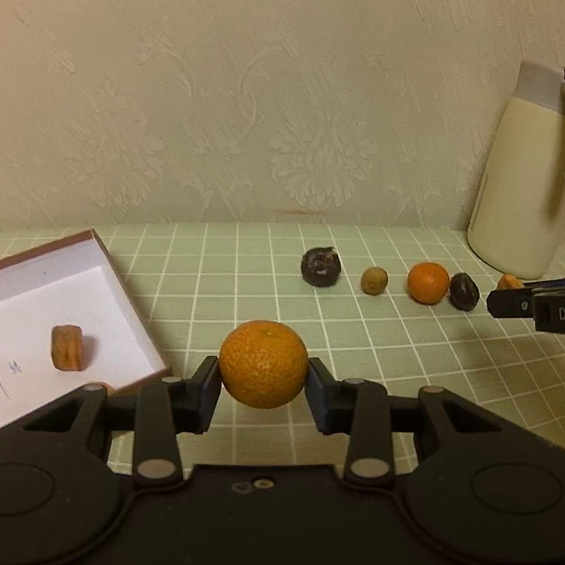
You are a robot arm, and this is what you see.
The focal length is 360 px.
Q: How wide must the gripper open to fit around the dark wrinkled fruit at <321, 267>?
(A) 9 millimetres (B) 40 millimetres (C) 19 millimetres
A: (B) 40 millimetres
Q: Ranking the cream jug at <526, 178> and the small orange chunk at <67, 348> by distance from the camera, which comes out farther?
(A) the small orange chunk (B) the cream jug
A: (B) the cream jug
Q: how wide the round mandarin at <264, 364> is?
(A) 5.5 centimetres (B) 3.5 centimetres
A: (B) 3.5 centimetres
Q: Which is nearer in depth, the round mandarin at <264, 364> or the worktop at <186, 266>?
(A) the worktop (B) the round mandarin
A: (B) the round mandarin
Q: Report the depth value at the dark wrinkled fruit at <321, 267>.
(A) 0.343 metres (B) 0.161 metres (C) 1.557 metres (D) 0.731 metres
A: (A) 0.343 metres
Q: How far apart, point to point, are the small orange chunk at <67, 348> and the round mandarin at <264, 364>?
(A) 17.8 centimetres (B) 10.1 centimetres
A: (A) 17.8 centimetres
